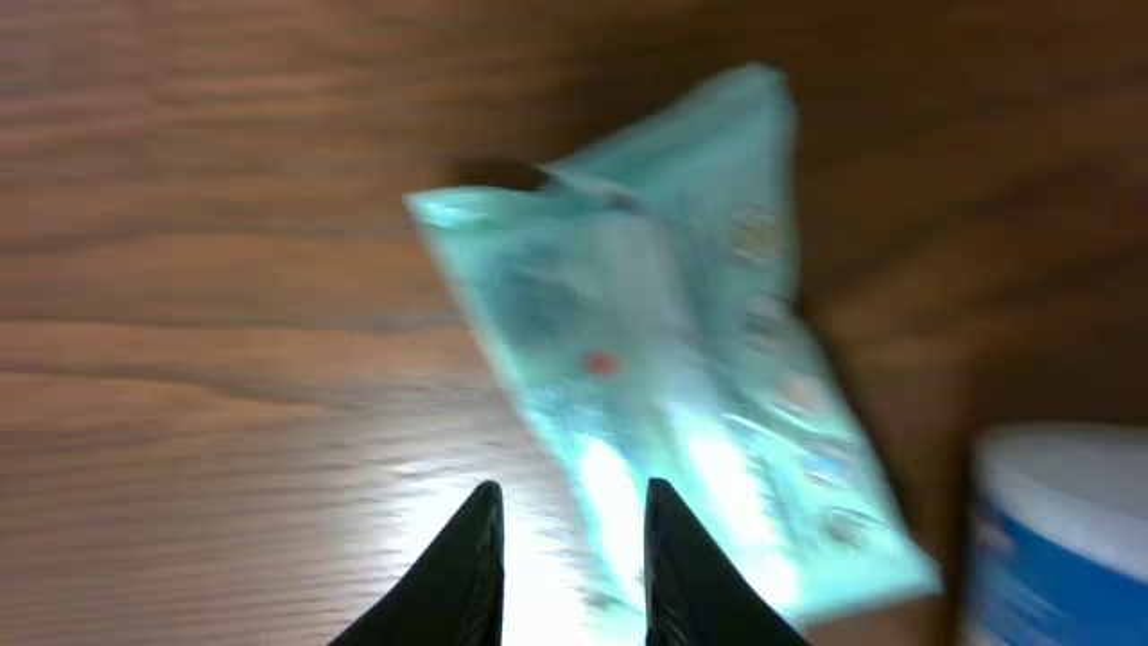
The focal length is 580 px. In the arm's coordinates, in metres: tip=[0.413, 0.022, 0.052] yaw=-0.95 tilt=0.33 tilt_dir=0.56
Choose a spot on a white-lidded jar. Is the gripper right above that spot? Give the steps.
White-lidded jar: pixel (1059, 576)
Going straight down, the gripper lands at: (564, 433)
Gap right in the picture: about 0.098 m
Gap up in the picture: about -0.018 m
Picture right, in the arm's axes = (cos(yaw), sin(yaw)) = (cos(-0.95), sin(-0.95)) = (0.582, -0.813)
Picture up, in the arm's axes = (-sin(yaw), cos(yaw)) = (0.813, 0.582)
Move = gap right * picture right + gap up * picture up = 0.098 * (0.582, -0.813) + (-0.018) * (0.813, 0.582) = (0.042, -0.090) m
Goal = tip + move = (0.413, 0.022) + (0.042, -0.090) = (0.455, -0.068) m
Length of the move = sqrt(0.042^2 + (-0.090)^2) = 0.099 m
Lined up (within 0.02 m)? 0.099 >= 0.02, so no
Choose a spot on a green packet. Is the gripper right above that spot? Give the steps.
Green packet: pixel (619, 270)
Going straight down, the gripper lands at: (564, 433)
Gap right in the picture: about 0.013 m
Gap up in the picture: about 0.042 m
Picture right, in the arm's axes = (cos(yaw), sin(yaw)) = (cos(-0.95), sin(-0.95)) = (0.582, -0.813)
Picture up, in the arm's axes = (-sin(yaw), cos(yaw)) = (0.813, 0.582)
Move = gap right * picture right + gap up * picture up = 0.013 * (0.582, -0.813) + 0.042 * (0.813, 0.582) = (0.042, 0.014) m
Goal = tip + move = (0.413, 0.022) + (0.042, 0.014) = (0.455, 0.036) m
Length of the move = sqrt(0.042^2 + 0.014^2) = 0.044 m
Lined up (within 0.02 m)? 0.044 >= 0.02, so no
